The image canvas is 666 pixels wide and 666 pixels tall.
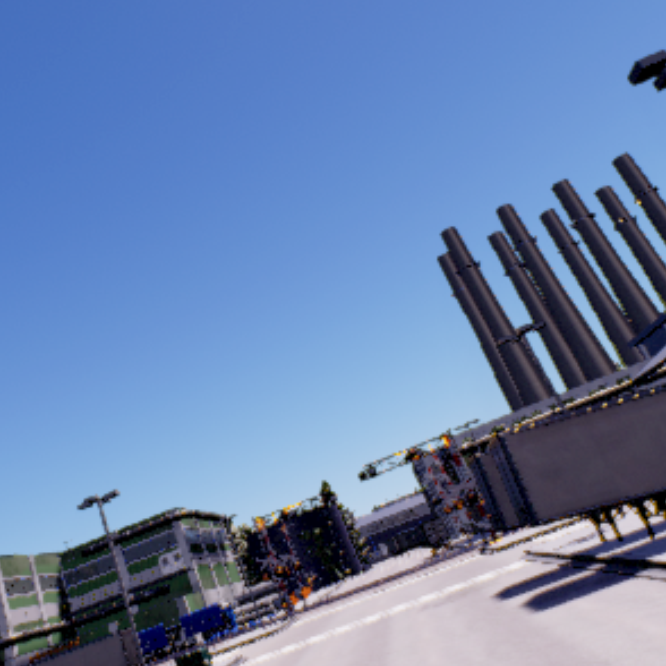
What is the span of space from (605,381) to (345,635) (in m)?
60.9

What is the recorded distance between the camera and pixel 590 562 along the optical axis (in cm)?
2617

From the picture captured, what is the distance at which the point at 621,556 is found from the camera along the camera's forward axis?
22875 millimetres

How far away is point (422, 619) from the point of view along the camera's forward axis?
27.8 metres

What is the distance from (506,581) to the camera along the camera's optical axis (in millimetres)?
30799

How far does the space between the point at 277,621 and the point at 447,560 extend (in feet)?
48.0

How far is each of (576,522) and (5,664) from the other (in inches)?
2178

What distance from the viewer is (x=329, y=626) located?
4029 cm

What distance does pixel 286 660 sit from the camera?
101ft

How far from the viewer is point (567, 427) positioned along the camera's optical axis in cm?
2335

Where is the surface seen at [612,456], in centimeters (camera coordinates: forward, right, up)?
(2305, 769, -347)

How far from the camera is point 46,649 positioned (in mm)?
76420

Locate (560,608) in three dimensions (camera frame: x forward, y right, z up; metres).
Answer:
(19.58, 5.26, -6.68)

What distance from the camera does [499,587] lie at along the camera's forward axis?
2923 cm

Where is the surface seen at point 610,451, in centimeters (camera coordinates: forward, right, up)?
(2310, 764, -335)

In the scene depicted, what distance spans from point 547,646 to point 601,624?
4.04 ft
